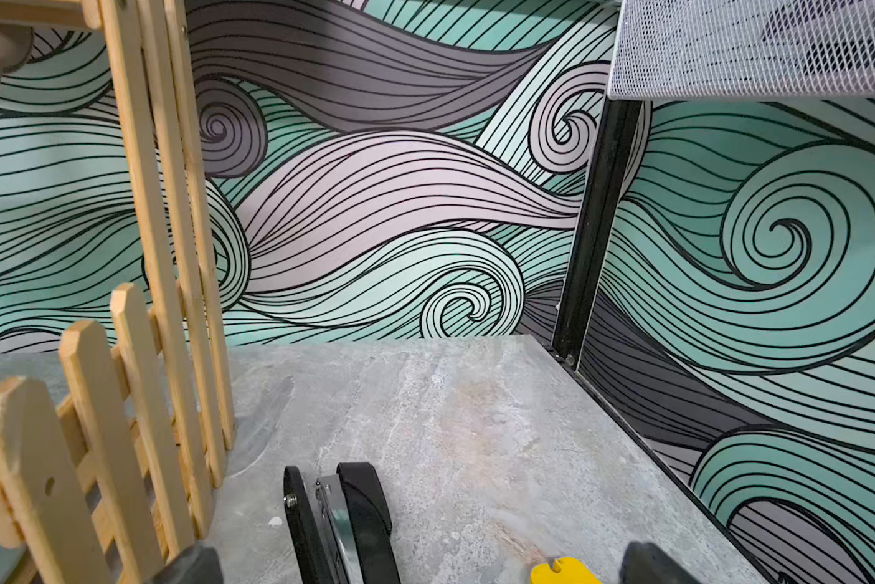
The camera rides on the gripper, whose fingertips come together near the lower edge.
Compared with the fingertips, the black stapler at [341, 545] sits off to the side by 4.2 cm to the left.
To center on the wooden rack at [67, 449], the arm must translate left.
From the viewpoint of this photo, the black stapler is 24.3 cm away.
